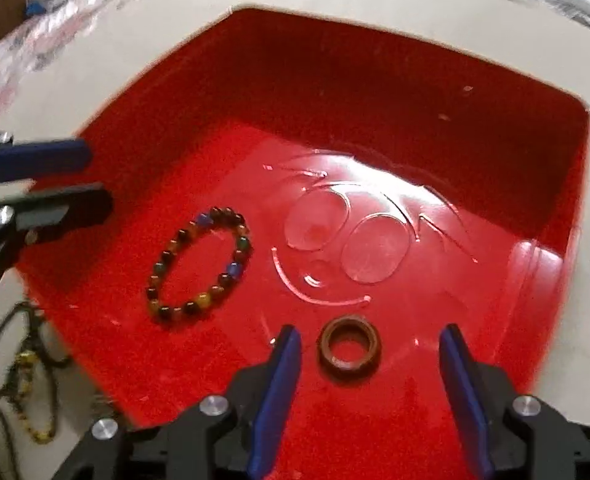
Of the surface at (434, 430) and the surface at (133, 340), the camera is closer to the surface at (434, 430).
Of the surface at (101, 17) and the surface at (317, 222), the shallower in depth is the surface at (317, 222).
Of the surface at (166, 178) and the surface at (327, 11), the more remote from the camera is the surface at (327, 11).
